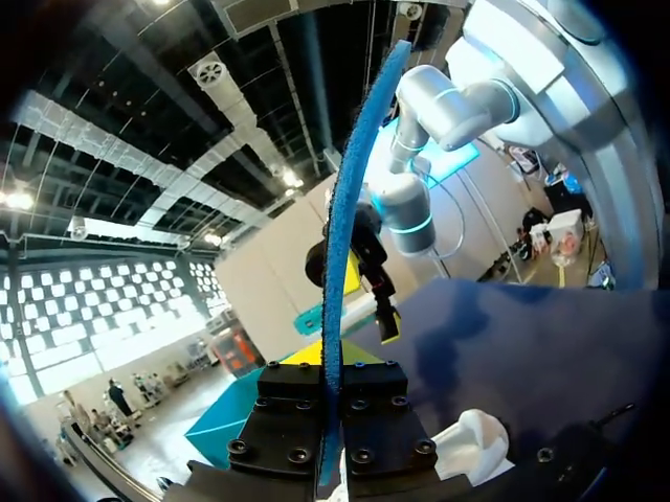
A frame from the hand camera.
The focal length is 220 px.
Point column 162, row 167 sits 412.5 centimetres from the camera.
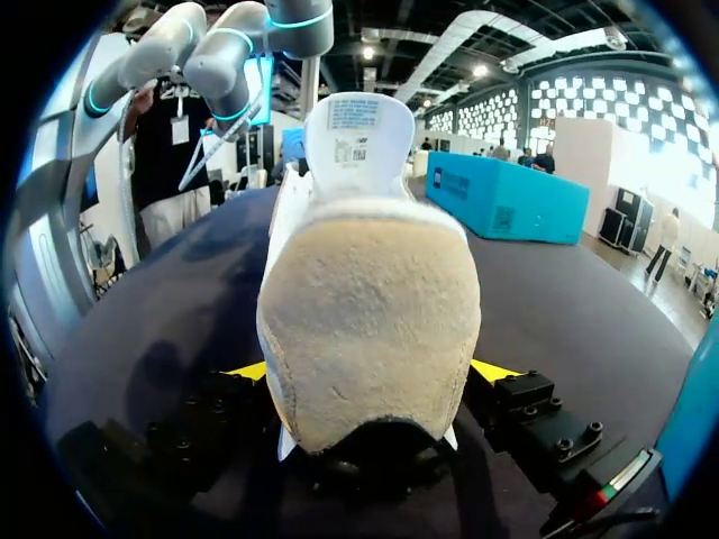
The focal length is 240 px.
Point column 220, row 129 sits 44.2 centimetres from the camera.
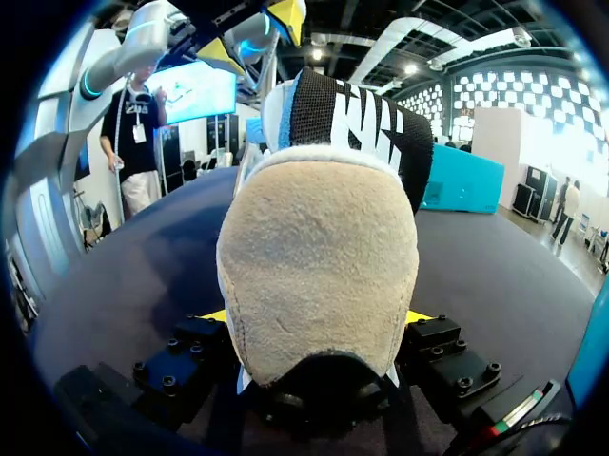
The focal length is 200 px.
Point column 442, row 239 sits 26.3 centimetres from the camera.
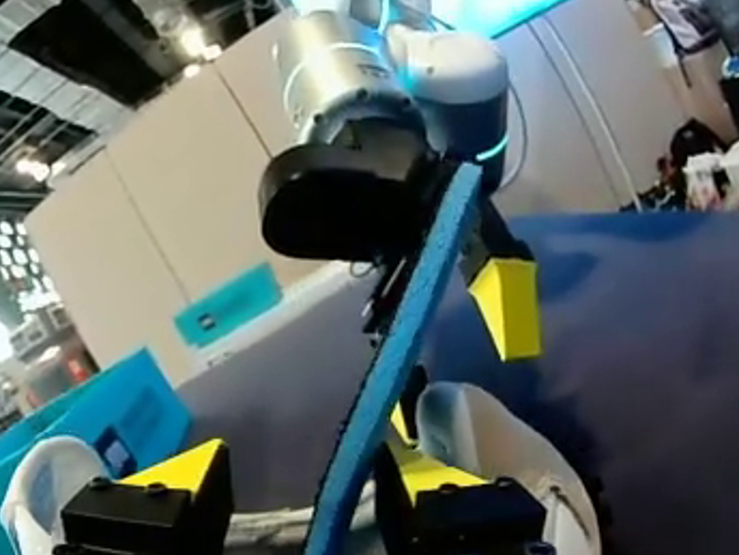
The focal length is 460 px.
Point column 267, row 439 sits 45.7 centimetres from the camera.
